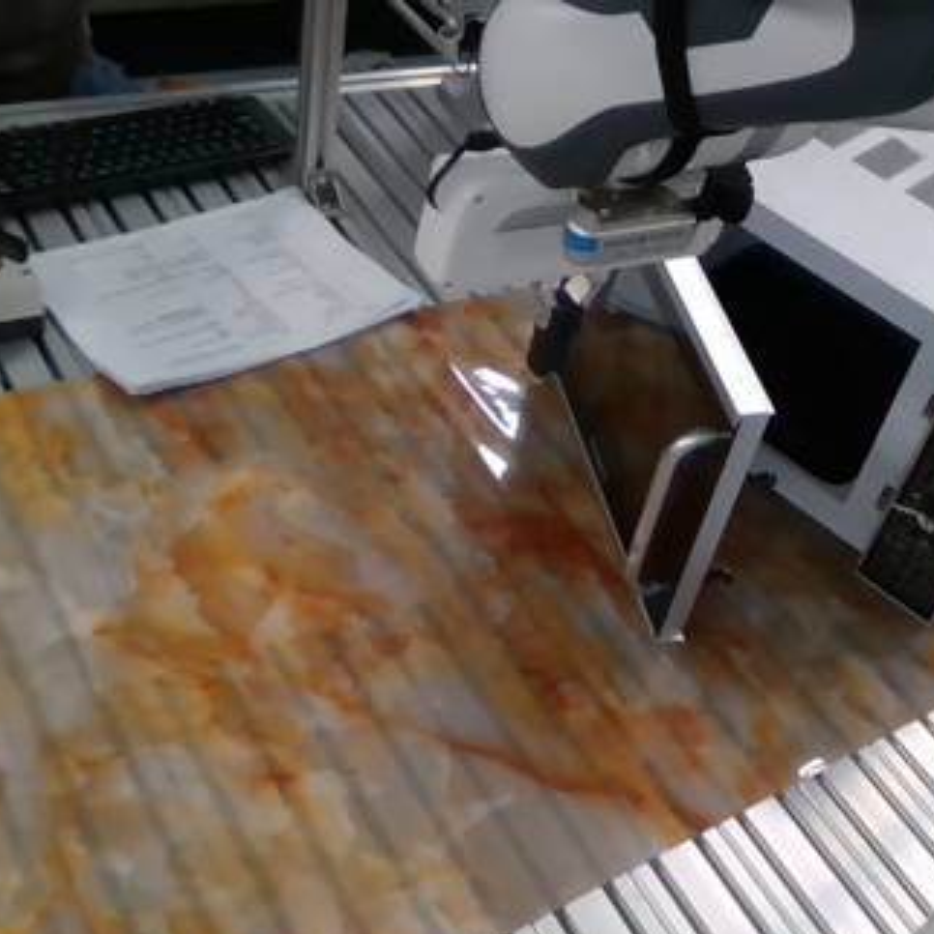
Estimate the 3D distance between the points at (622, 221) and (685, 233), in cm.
5.5
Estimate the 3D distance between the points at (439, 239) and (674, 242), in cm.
16.5
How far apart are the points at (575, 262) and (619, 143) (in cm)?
23.6
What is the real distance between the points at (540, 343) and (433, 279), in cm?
11.7
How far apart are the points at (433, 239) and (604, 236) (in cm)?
10.9
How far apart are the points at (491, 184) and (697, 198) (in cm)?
15.0
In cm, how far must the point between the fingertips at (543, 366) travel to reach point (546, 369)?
1.2
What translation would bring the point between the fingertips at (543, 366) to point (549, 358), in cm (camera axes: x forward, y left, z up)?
-1.7, -0.5, 0.4
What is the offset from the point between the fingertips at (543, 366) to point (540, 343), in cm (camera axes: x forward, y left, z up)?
-2.4, 0.0, 1.2
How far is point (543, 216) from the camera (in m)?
0.76
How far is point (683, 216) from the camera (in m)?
0.82
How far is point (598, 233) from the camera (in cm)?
79.2
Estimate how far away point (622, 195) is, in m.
0.76
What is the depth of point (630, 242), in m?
0.81
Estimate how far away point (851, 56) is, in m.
0.46
